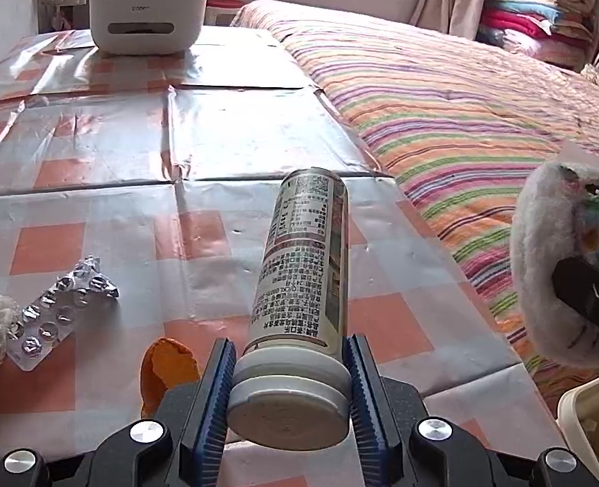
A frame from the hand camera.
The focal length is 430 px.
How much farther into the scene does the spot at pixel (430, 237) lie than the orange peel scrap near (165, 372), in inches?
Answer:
7
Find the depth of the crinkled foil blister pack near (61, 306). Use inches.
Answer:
9
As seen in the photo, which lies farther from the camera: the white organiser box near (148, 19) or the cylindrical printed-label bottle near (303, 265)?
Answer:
white organiser box
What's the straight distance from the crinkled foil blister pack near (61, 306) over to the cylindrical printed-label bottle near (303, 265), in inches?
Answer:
7
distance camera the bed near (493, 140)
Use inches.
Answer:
23
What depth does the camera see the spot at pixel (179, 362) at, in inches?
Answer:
8
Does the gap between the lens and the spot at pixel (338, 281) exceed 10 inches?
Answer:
No.
